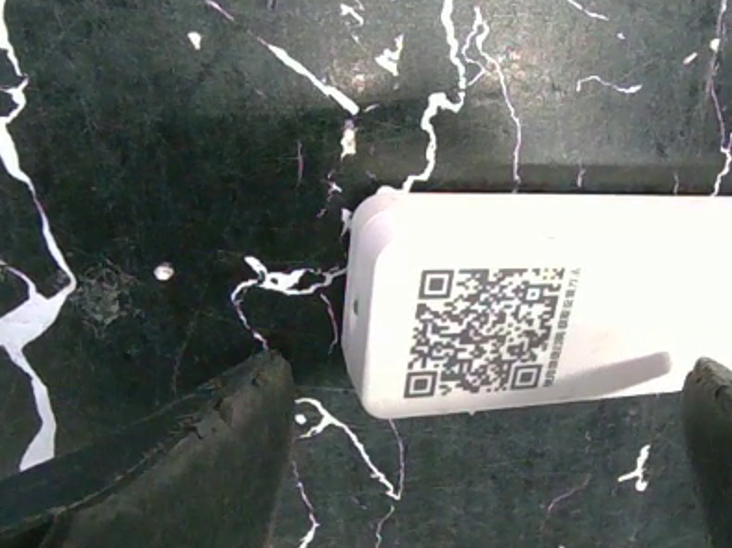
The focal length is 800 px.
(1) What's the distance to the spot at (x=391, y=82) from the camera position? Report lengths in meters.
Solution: The spot at (x=391, y=82) sits about 0.131 meters away.
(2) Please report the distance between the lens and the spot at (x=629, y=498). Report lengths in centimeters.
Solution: 19.8 centimeters.
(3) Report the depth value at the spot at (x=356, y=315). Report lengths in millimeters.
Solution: I'd estimate 134 millimeters.
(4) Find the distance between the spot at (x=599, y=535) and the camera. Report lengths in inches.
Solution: Depth: 8.0 inches.
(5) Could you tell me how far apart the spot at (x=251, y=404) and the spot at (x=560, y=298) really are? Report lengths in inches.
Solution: Around 2.1 inches, point to point.
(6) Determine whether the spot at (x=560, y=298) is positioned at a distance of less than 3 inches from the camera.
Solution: No
